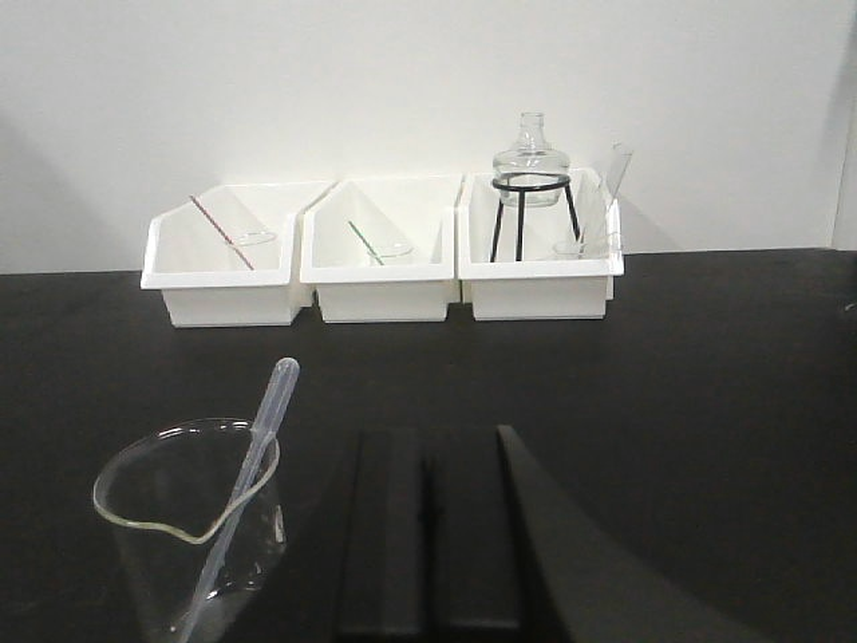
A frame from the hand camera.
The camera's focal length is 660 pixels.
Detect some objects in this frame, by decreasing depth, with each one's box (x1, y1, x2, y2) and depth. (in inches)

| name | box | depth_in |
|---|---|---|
| white plastic bin | [301, 175, 462, 323] | 31.8 |
| clear glass beaker | [191, 186, 281, 271] | 31.1 |
| black metal tripod stand | [490, 171, 580, 263] | 26.2 |
| clear glass bottle | [494, 113, 569, 208] | 26.0 |
| white plastic bin | [141, 181, 332, 327] | 25.8 |
| white plastic bin | [458, 169, 624, 320] | 24.7 |
| clear glass beaker | [92, 418, 285, 643] | 12.1 |
| clear stirring rod | [178, 358, 300, 643] | 12.1 |

